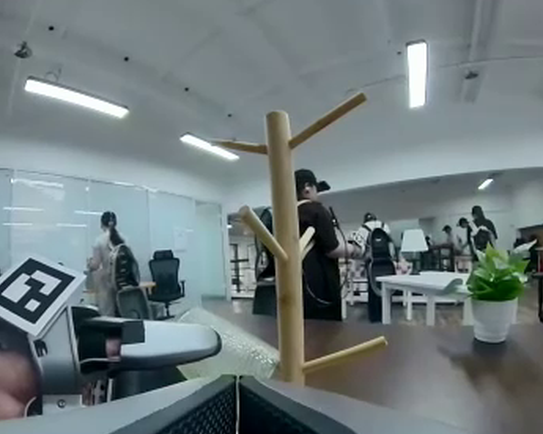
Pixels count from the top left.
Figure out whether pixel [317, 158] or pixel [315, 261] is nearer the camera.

The nearer one is pixel [315, 261].

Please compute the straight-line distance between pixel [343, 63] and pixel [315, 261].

About 3.32 meters apart.

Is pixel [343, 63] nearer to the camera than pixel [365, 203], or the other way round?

Pixel [343, 63] is in front.

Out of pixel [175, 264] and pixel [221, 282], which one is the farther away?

My answer is pixel [221, 282].

